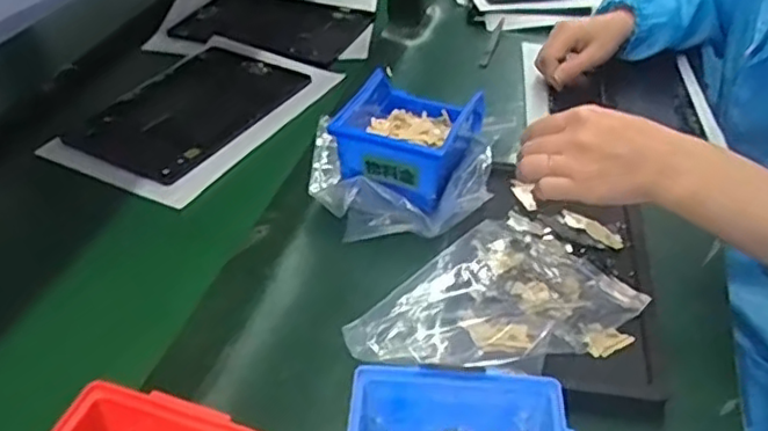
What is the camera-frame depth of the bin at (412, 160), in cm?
65.6
